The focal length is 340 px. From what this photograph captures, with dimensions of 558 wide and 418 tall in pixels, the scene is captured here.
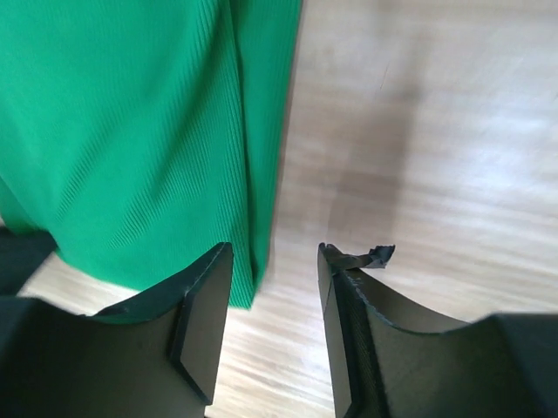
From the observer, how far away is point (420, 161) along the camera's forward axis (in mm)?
131

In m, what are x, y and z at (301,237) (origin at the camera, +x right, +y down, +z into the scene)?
(0.010, 0.014, 0.163)

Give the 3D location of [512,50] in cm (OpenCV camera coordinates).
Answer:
(7.4, -5.1, 10.8)

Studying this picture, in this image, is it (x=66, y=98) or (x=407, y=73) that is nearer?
(x=407, y=73)

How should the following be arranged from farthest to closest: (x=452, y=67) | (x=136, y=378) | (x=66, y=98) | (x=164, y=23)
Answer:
(x=66, y=98), (x=164, y=23), (x=452, y=67), (x=136, y=378)

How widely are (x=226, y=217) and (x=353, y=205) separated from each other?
6.0cm

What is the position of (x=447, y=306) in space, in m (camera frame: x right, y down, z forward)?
(0.075, 0.044, 0.153)

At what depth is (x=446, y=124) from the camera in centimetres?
12.3

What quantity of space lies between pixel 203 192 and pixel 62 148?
81mm

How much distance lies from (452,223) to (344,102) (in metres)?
0.065

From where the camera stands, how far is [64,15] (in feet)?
0.484

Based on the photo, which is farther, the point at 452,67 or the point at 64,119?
the point at 64,119

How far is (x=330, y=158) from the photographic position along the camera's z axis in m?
0.143

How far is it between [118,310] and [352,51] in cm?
11.2

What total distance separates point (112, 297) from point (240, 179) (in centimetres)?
14.6

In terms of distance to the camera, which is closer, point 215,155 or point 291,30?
point 291,30

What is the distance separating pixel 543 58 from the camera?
107 millimetres

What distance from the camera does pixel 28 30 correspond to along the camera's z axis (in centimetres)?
15.8

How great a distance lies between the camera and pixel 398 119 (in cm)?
12.8

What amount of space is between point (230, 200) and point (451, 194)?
94mm

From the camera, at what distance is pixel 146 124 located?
0.511 feet

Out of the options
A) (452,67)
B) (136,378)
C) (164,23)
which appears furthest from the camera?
(164,23)

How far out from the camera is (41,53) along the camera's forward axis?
0.525ft
